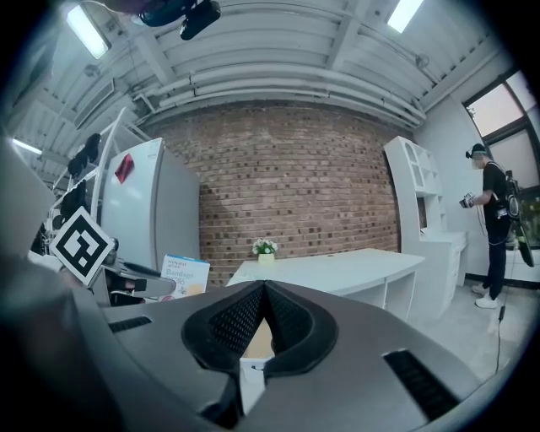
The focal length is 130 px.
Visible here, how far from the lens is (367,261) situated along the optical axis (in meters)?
0.696

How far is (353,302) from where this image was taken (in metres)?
0.062

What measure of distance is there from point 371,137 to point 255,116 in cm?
145.9

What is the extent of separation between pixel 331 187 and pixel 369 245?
0.724 meters

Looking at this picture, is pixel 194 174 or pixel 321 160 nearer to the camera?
pixel 194 174

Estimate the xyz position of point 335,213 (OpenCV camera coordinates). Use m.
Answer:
(0.615, -0.029, 1.110)

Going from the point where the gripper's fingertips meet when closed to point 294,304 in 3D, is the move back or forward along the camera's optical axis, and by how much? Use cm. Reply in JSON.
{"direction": "back", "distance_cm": 3.8}

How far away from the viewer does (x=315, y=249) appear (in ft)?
3.524

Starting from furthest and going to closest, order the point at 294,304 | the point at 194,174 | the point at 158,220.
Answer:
the point at 194,174
the point at 158,220
the point at 294,304

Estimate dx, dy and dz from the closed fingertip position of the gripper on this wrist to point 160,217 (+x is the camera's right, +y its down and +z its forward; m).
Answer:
(-0.562, -0.047, 0.444)

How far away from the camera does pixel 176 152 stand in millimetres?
1093

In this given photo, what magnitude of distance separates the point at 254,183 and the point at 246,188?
0.081m

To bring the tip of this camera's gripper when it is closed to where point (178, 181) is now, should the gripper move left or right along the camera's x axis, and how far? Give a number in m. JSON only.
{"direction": "left", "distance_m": 0.580}

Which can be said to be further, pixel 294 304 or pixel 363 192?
pixel 363 192

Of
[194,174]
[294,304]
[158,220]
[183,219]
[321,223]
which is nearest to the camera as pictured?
[294,304]

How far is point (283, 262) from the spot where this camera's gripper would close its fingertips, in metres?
0.888

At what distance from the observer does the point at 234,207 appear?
1.075 metres

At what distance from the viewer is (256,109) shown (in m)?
1.171

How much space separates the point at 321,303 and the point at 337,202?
48.37 inches

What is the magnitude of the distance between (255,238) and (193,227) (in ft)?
1.653

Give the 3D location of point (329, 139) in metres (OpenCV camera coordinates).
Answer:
(0.645, -0.822, 1.175)

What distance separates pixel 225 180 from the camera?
109.0 cm

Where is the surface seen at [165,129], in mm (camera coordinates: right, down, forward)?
(-1255, -1053, 1112)

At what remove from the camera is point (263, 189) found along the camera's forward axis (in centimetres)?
109.9

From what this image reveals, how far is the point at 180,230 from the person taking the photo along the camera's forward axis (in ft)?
2.409

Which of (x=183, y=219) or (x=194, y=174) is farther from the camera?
(x=194, y=174)

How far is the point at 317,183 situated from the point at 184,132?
1.527 metres
